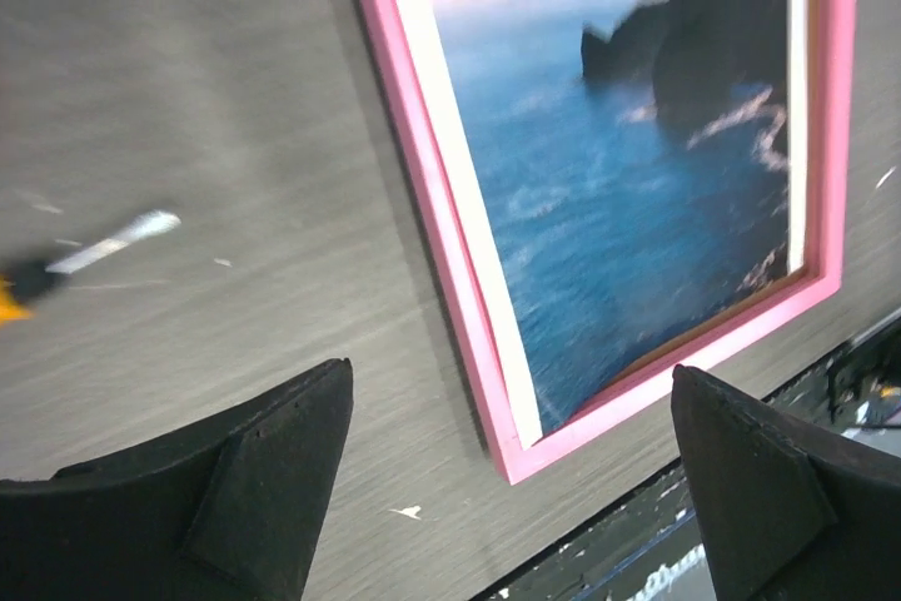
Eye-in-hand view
Q: Find the depth of the yellow-handled screwdriver near 26,281.
A: 21.3 cm
Q: Which direction and how far sideways to align the fingertips with the yellow-handled screwdriver near 26,281?
A: left: 19.3 cm
